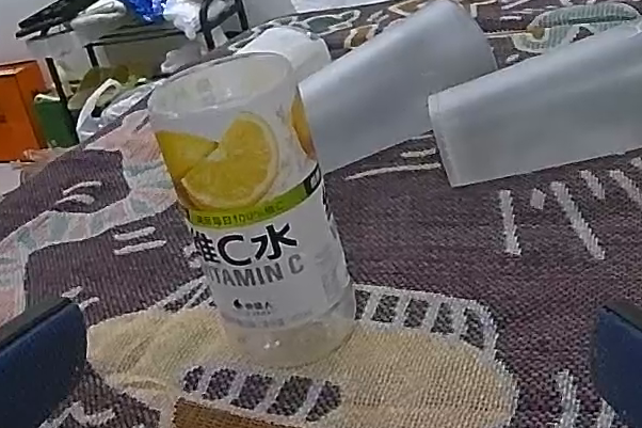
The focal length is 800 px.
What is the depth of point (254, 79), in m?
0.313
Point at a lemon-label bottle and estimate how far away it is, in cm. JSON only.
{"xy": [234, 139], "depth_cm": 29.8}
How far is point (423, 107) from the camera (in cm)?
50.1
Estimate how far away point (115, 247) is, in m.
0.475
